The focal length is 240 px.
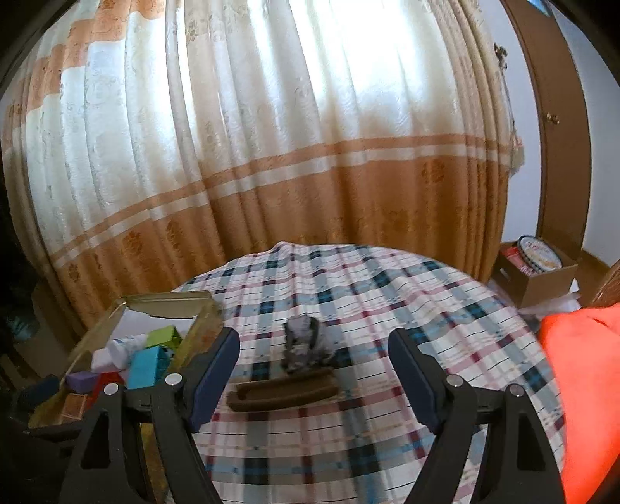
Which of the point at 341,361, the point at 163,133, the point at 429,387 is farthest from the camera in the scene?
the point at 163,133

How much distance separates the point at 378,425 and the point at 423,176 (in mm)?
684

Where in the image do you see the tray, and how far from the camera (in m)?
[169,302], 0.297 m

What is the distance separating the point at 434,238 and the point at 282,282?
593 mm

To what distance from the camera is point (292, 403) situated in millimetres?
179

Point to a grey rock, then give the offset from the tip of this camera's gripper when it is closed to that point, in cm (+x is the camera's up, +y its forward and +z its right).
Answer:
[303,344], offset (-3.3, 7.8, -0.9)

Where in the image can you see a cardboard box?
(538, 271)

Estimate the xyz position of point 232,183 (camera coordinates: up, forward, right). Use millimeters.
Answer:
(205, 539, -197)

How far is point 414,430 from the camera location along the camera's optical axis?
0.137 meters

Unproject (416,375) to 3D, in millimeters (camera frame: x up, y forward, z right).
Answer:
(-42, 78, 40)

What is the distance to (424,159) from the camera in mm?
609

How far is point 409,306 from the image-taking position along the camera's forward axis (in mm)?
259

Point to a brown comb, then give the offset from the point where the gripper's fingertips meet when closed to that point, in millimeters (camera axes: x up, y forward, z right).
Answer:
[285,391], offset (-70, 55, -25)

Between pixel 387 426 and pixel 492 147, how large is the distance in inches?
30.21

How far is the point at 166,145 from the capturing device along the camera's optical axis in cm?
50.2

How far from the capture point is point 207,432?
0.527 feet

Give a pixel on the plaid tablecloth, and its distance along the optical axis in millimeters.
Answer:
[426, 310], 240 millimeters

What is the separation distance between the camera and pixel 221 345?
94 millimetres

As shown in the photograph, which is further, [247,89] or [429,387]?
[247,89]

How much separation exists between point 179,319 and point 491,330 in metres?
0.392

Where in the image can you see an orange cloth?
(585, 369)

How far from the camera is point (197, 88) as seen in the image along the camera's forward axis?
0.425 m

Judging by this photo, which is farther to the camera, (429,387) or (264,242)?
(264,242)
